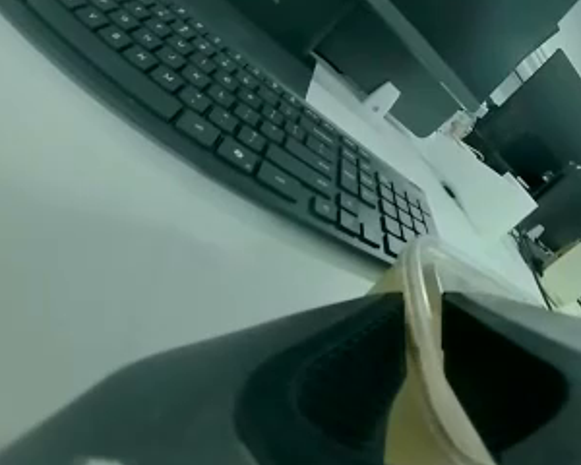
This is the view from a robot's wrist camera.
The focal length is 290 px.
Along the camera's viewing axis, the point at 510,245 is 46.7 cm out.
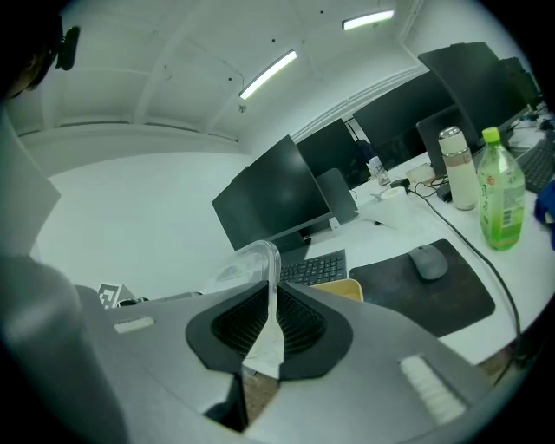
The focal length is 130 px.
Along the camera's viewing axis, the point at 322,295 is 7.8 cm out.
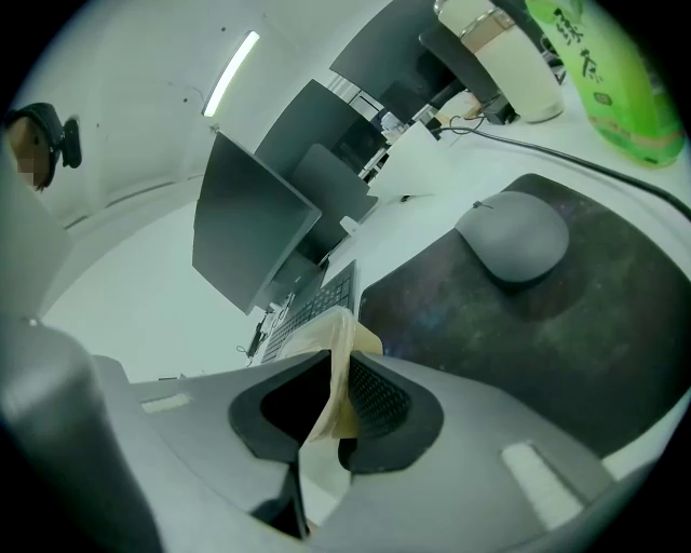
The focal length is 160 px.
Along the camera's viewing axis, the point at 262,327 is 77.8 cm out.
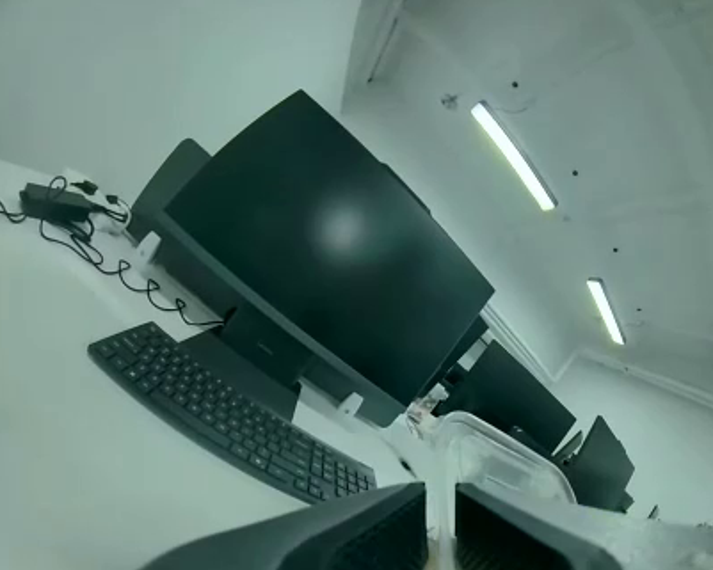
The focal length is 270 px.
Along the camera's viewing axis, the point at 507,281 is 304.7 cm out.
